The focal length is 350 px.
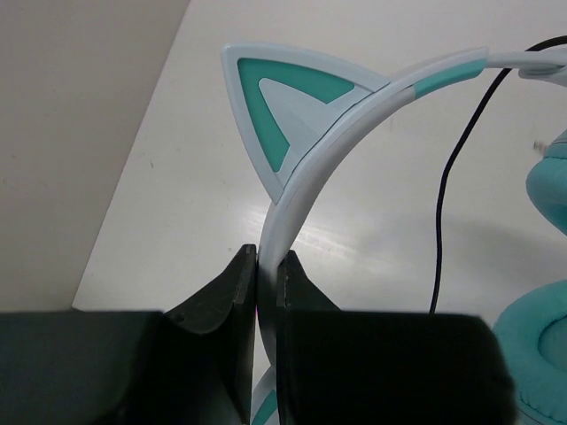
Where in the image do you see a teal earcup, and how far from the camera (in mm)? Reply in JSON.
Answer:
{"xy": [540, 351], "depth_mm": 156}

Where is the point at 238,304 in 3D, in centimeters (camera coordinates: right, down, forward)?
(-1.1, 2.2, 8.7)

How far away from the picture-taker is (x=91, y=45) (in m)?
0.435

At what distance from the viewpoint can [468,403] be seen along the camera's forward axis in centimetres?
3.0

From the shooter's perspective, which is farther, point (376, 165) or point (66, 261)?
point (66, 261)

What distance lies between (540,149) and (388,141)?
0.558 ft

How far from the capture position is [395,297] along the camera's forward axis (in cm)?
40.6

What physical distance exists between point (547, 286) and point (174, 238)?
1.399 ft

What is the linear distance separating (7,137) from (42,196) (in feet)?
0.269

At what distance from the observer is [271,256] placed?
0.123m

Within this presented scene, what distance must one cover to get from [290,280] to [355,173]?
35.8 cm

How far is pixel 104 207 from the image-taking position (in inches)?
20.59

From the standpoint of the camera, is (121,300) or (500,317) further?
(121,300)

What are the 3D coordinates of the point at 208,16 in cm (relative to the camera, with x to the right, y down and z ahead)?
(-11.9, -31.7, 54.9)

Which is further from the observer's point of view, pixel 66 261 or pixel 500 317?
pixel 66 261

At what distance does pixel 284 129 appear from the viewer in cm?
10.8

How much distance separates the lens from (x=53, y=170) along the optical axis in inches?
17.12

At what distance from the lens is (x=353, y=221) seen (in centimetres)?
43.3
